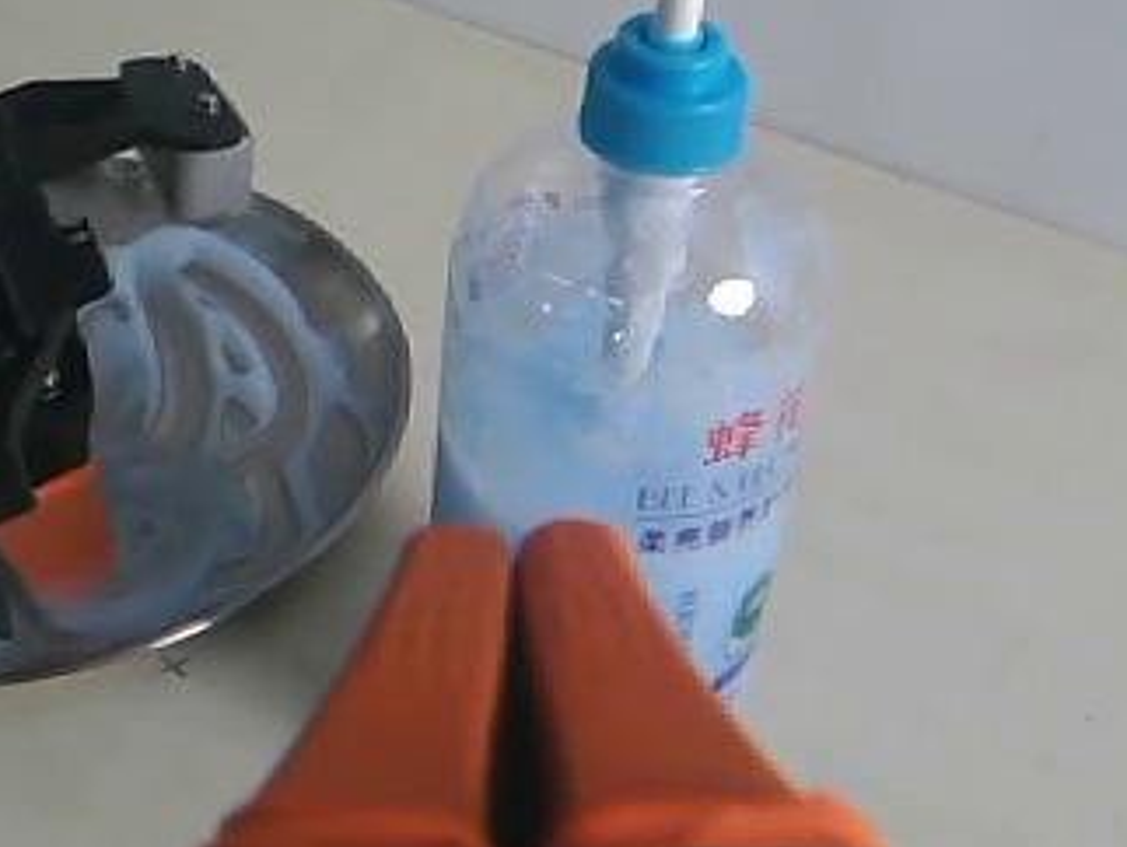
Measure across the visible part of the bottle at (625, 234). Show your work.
Real size: about 8.2 cm
Edge pixels: (467, 208), (822, 268)
Apparent size = sqrt((822 - 467)^2 + (268 - 208)^2) = 360 px
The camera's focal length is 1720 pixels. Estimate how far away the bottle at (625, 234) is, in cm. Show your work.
Depth = focal length * real size / apparent size = 1720 * 8.2 / 360 = 39.2 cm
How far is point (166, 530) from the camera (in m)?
0.540
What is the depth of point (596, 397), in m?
0.375
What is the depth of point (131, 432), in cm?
57.9
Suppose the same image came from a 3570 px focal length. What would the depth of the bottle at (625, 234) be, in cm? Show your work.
Depth = focal length * real size / apparent size = 3570 * 8.2 / 360 = 81.3 cm
